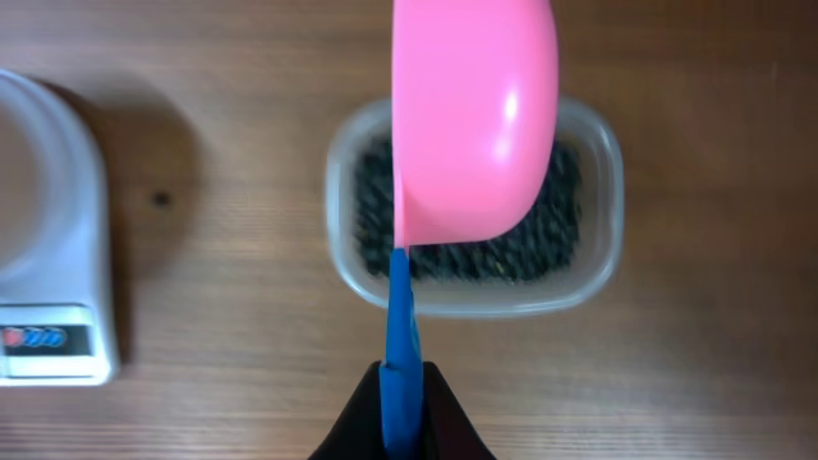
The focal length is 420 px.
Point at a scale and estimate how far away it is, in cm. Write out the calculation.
Location: (58, 346)
Edge pixels: (59, 99), (59, 385)
Span in pixels = 385 - 99 = 286 px
True span: about 19.9 cm
Depth = focal length * true span / span in pixels = 420 * 19.9 / 286 = 29.2 cm
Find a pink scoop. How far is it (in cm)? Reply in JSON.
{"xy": [476, 91], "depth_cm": 9.4}
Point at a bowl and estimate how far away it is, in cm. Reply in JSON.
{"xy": [455, 299], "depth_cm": 23.5}
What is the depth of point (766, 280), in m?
0.299
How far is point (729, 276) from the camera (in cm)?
29.9
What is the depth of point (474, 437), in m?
0.061
